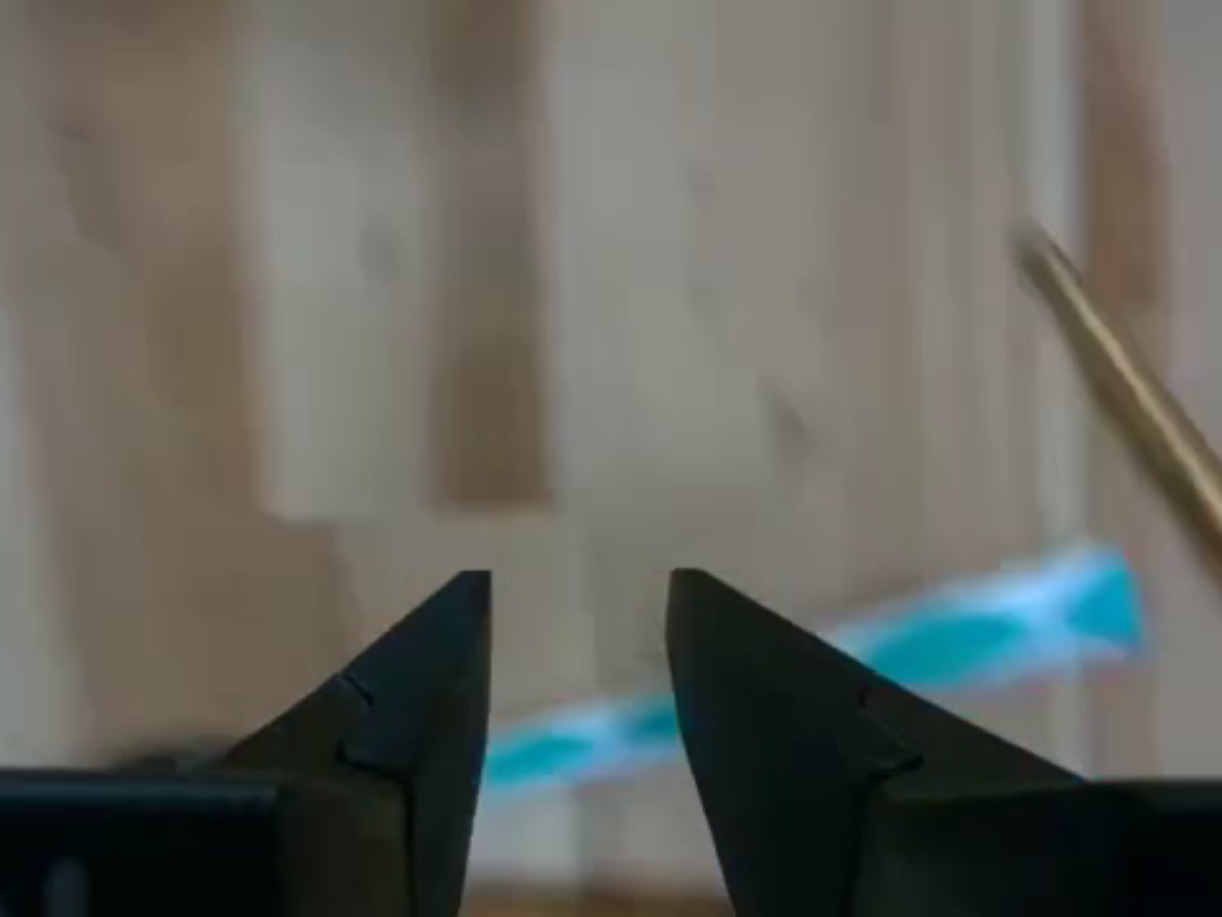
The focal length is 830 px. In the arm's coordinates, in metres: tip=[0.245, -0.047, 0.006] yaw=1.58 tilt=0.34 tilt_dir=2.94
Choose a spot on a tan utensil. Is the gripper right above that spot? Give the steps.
Tan utensil: at (1190, 472)
Where the gripper would land: (575, 588)
Offset right in the picture ≈ 0.103 m
Offset up in the picture ≈ 0.017 m
Picture right, in the arm's axes = (cos(yaw), sin(yaw)) = (cos(1.58), sin(1.58)) = (-0.009, 1.000)
Picture up, in the arm's axes = (-sin(yaw), cos(yaw)) = (-1.000, -0.009)
Move = offset right * picture right + offset up * picture up = 0.103 * (-0.009, 1.000) + 0.017 * (-1.000, -0.009) = (-0.018, 0.103) m
Goal = tip + move = (0.245, -0.047) + (-0.018, 0.103) = (0.227, 0.056) m
Length of the move = sqrt((-0.018)^2 + 0.103^2) = 0.105 m
Lined up (within 0.02 m)? 0.105 >= 0.02, so no
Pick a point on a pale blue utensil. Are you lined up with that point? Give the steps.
Pale blue utensil: at (973, 632)
Where the gripper would land: (575, 588)
Offset right in the picture ≈ 0.066 m
Offset up in the picture ≈ -0.009 m
Picture right, in the arm's axes = (cos(yaw), sin(yaw)) = (cos(1.58), sin(1.58)) = (-0.009, 1.000)
Picture up, in the arm's axes = (-sin(yaw), cos(yaw)) = (-1.000, -0.009)
Move = offset right * picture right + offset up * picture up = 0.066 * (-0.009, 1.000) + (-0.009) * (-1.000, -0.009) = (0.008, 0.066) m
Goal = tip + move = (0.245, -0.047) + (0.008, 0.066) = (0.253, 0.019) m
Length of the move = sqrt(0.008^2 + 0.066^2) = 0.066 m
Lined up (within 0.02 m)? 0.066 >= 0.02, so no
